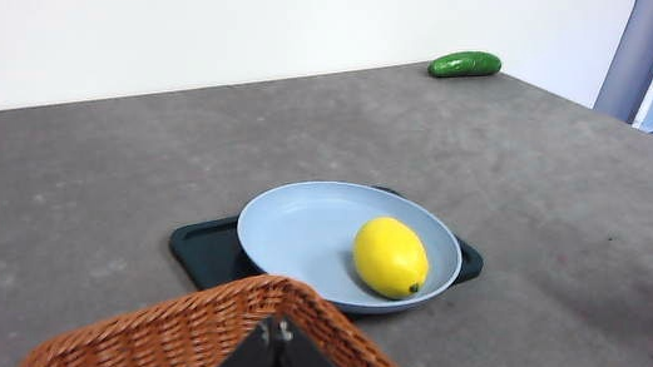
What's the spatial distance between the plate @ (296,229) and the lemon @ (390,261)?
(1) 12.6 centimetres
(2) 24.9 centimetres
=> (1) 12.6 centimetres
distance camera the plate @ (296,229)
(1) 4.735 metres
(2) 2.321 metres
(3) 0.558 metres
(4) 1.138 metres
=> (3) 0.558 metres
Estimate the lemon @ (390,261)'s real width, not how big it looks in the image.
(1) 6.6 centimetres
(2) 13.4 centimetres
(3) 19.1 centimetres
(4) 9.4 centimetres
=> (1) 6.6 centimetres
